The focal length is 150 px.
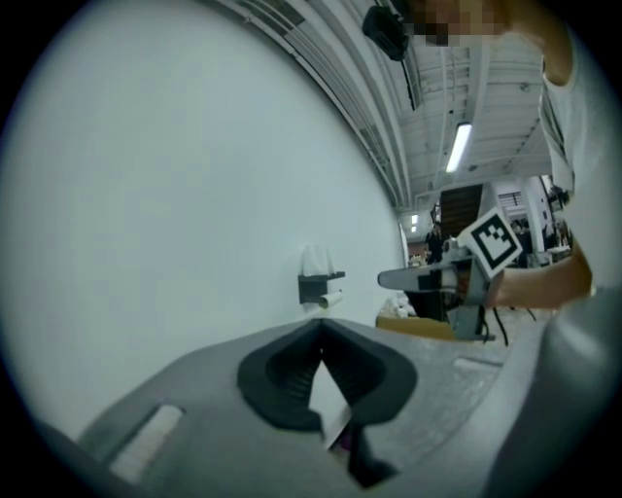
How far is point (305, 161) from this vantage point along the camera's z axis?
56.0cm

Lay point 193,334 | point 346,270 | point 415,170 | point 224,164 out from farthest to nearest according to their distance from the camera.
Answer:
1. point 415,170
2. point 346,270
3. point 224,164
4. point 193,334

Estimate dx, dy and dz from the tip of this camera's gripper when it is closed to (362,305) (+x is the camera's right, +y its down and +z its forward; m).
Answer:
(0.311, 0.322, 0.781)

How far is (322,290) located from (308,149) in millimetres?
613

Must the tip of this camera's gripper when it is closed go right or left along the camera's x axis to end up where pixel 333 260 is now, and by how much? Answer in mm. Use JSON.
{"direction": "right", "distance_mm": 81}

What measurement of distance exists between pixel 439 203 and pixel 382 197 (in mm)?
2352

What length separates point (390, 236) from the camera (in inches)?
82.54

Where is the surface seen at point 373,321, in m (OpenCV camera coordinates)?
(0.477, 0.586, 1.055)

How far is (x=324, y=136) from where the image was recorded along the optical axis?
29.48 inches

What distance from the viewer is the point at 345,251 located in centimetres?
75.7

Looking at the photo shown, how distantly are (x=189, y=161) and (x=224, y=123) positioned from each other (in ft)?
0.54

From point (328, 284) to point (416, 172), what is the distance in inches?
118.62

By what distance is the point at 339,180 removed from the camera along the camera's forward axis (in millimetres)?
820

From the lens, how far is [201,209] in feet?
0.79

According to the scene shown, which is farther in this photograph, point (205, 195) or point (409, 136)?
point (409, 136)

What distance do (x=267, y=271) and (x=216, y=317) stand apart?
15.9 centimetres

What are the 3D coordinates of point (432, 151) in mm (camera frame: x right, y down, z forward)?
(1903, -1557, 1699)

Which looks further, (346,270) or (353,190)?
(353,190)

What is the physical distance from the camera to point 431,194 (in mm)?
2820

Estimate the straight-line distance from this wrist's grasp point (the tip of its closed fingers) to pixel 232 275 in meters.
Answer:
0.25

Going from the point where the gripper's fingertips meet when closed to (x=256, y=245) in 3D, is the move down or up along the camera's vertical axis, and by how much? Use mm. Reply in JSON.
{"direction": "up", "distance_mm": 60}

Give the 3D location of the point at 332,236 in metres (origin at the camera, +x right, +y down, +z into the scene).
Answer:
(0.086, -0.053, 0.662)

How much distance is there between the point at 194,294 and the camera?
0.22 m

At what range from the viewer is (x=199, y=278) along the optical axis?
0.747 ft

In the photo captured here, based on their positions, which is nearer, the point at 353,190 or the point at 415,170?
the point at 353,190

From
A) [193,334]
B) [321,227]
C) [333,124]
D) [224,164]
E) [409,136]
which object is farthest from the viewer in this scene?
[409,136]

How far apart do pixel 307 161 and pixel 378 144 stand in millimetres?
1526
